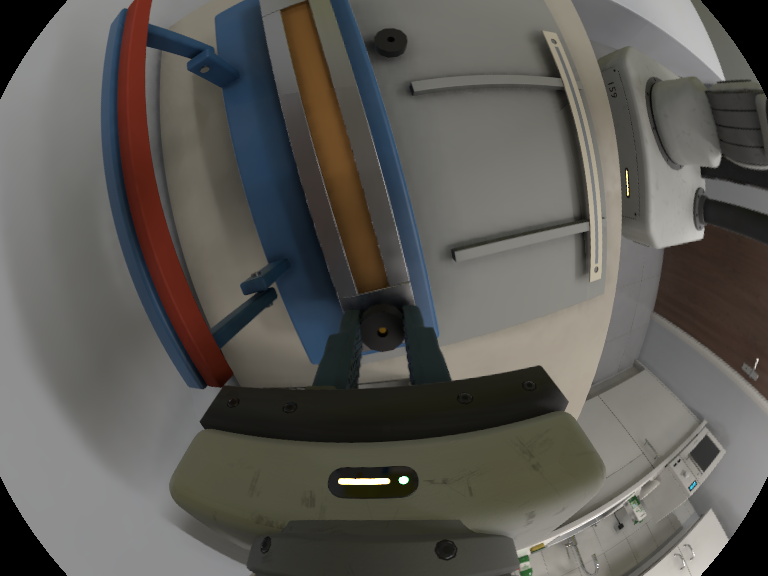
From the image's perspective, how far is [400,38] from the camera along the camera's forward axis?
141mm

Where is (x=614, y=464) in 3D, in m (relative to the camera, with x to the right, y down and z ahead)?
(1.279, 0.980, 0.769)

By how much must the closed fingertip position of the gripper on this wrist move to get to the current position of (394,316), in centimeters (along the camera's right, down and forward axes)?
(0.7, -0.5, -1.6)

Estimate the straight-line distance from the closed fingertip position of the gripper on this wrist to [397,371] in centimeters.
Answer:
13.9

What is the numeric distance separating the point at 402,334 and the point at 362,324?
24 millimetres

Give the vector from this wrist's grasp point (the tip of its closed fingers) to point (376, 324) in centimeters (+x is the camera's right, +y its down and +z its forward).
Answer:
(-0.3, 0.0, -1.4)

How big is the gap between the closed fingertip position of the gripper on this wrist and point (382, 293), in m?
0.018

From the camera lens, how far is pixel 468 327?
252 millimetres

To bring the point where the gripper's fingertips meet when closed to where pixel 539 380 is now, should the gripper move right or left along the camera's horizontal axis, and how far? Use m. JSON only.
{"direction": "right", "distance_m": 0.049}

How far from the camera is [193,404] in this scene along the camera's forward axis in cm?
20.6

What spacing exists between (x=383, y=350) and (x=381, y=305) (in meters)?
0.028

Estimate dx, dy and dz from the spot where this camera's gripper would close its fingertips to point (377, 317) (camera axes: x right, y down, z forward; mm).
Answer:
(-3, -4, -16)

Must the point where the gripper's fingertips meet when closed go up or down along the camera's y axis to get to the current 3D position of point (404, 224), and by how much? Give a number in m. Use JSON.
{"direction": "up", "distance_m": 0.063}

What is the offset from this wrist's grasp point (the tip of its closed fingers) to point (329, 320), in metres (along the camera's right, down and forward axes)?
(-0.040, 0.003, 0.027)

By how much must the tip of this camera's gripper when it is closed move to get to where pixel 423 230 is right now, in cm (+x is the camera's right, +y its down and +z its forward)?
(3.5, -7.1, 5.5)

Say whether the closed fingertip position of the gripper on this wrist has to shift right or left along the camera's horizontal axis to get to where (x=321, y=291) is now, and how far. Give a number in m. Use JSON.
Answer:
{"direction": "left", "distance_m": 0.044}

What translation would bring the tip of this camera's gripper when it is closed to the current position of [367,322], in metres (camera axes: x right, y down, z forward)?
(-0.009, -0.001, -0.015)

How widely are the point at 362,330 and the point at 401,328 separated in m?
0.023

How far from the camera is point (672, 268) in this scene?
0.968m

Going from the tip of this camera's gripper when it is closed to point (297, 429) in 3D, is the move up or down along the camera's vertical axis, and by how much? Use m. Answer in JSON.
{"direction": "down", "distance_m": 0.016}
